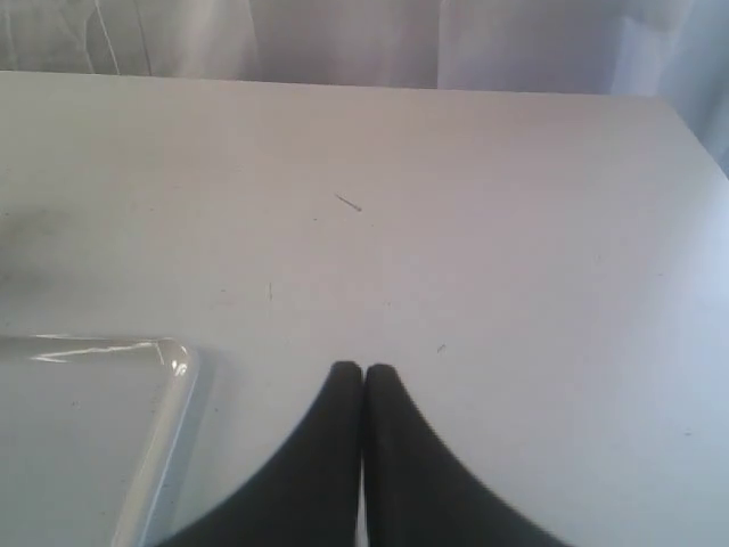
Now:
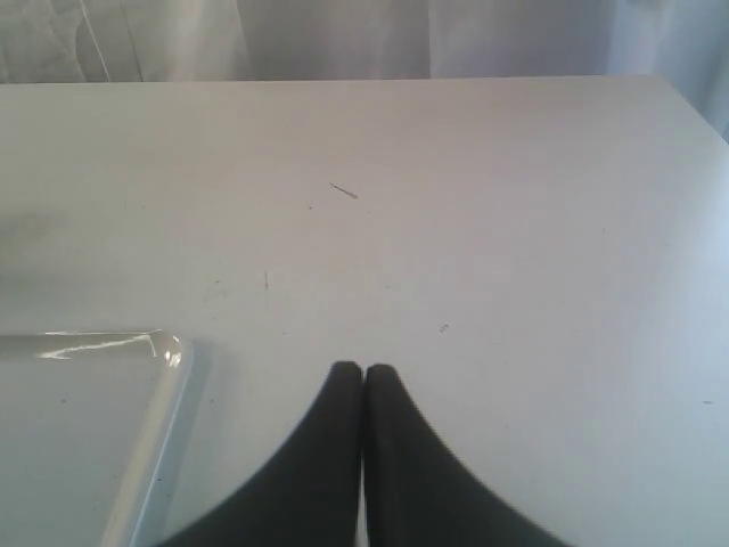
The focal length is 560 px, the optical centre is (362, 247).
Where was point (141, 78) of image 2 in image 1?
[150, 71]
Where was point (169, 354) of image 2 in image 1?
[175, 363]
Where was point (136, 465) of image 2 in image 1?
[142, 471]
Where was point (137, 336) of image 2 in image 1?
[143, 343]
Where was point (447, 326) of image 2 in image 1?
[444, 346]
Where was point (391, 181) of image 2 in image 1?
[395, 195]
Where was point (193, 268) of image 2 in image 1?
[199, 274]
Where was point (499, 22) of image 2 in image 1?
[508, 35]
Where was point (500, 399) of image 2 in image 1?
[492, 422]
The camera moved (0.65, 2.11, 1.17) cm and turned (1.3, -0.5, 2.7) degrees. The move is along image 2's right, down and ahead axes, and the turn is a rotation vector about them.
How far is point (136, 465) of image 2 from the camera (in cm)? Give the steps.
Match in image 1: (142, 471)
Lens distortion: small
Without the rotation = (142, 471) rotated by (-1.3, 0.5, -2.7) degrees = (157, 495)
Parallax in y = 495 - 465 = 30 px
Pixels from centre = 495 - 247 = 248 px
Depth = (focal length * move down - pixels from centre * move ahead) / parallax = (560 * 2.11 - 248 * 1.17) / 30 = (1181.6 - 290.16) / 30 = 891.44 / 30 = 29.7 cm
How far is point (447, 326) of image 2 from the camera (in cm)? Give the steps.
Match in image 1: (444, 346)
Lens distortion: small
Without the rotation = (444, 346) rotated by (-1.3, 0.5, -2.7) degrees = (454, 355)
Parallax in y = 355 - 326 = 29 px
Pixels from centre = 355 - 247 = 108 px
Depth = (focal length * move down - pixels from centre * move ahead) / parallax = (560 * 2.11 - 108 * 1.17) / 29 = (1181.6 - 126.36) / 29 = 1055.24 / 29 = 36.4 cm
